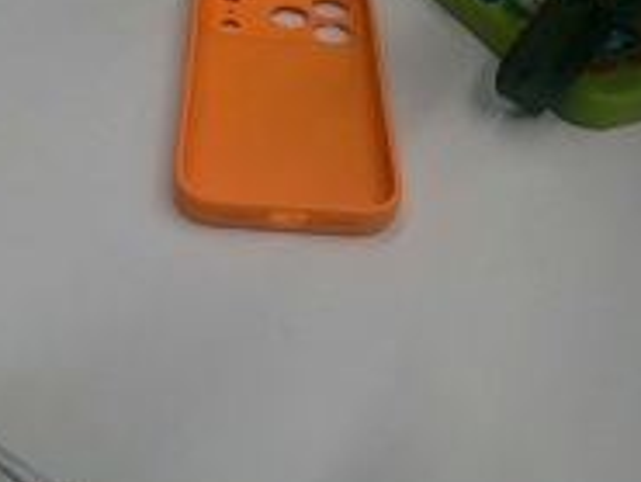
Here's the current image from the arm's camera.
Depth estimate for the surface at (337, 480), please. (in millimeters)
=> About 189 mm
Out of the surface at (504, 324) and the orange phone case at pixel (289, 91), which one is the farther away?
=> The orange phone case at pixel (289, 91)
How far off is the surface at (556, 449) from the orange phone case at pixel (289, 91) (millimeters)?
=> About 162 mm
Which object, the surface at (154, 466) or the surface at (417, 386), has more distance to the camera?
=> The surface at (417, 386)
